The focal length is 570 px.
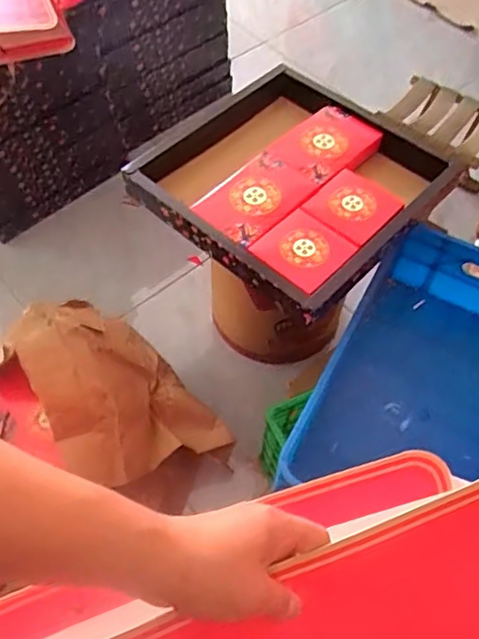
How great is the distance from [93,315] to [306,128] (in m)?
0.558

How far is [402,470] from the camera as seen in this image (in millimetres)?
439

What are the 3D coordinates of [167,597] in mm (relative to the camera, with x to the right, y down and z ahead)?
(-37, 145, 294)

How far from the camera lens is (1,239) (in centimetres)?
153.6

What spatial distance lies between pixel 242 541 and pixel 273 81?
1.085 meters

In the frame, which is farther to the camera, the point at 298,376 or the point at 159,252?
the point at 159,252

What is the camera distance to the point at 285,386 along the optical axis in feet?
4.345

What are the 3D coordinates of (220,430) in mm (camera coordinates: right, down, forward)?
(-36, 215, 1107)

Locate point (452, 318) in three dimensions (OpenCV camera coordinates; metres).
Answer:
(0.413, -0.003, 1.118)

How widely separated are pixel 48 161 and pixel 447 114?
3.433 ft

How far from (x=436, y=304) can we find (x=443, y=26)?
1.638 meters

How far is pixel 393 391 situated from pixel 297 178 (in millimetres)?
416

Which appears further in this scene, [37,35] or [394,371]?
[37,35]

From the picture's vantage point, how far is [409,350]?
105.7 cm

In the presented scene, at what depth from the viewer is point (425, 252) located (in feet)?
3.512

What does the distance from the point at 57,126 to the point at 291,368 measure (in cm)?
84.8

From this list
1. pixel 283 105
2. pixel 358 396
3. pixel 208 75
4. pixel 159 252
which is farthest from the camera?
pixel 208 75

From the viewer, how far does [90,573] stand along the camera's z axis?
0.289 metres

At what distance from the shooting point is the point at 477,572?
38.9 centimetres

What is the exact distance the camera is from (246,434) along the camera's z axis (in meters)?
1.320

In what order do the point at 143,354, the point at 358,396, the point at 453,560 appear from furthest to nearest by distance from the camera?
1. the point at 143,354
2. the point at 358,396
3. the point at 453,560

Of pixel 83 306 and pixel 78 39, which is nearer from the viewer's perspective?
pixel 83 306

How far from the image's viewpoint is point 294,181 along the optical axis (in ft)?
3.393
